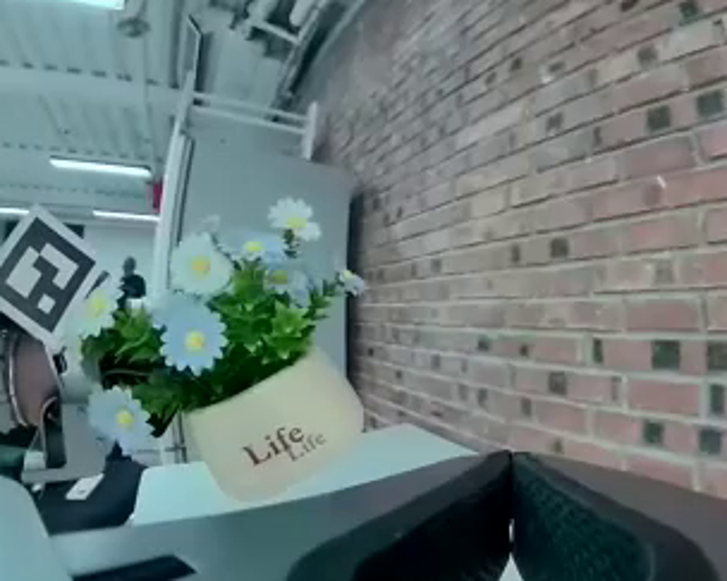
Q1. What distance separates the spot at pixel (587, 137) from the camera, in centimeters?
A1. 48.2 centimeters

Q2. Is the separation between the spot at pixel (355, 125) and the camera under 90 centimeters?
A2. no

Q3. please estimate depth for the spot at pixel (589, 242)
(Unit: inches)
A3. 18.9 inches

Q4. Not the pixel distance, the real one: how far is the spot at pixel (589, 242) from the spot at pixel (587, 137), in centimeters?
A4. 18.3 centimeters

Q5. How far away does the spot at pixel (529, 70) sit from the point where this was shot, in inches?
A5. 23.6 inches

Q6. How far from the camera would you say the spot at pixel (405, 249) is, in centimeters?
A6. 100.4 centimeters

